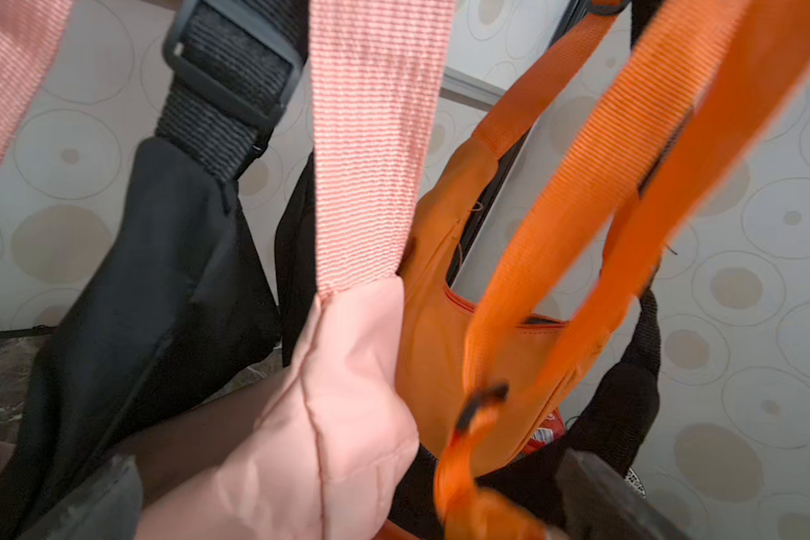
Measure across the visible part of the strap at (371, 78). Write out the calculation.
Actual span ~ 3.3 cm
Edges: (312, 76), (440, 82)
Span in the image = sqrt((440 - 312)**2 + (82 - 76)**2) = 128 px
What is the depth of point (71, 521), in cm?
7.3
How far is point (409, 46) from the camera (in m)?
0.103
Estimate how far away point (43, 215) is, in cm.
49.9
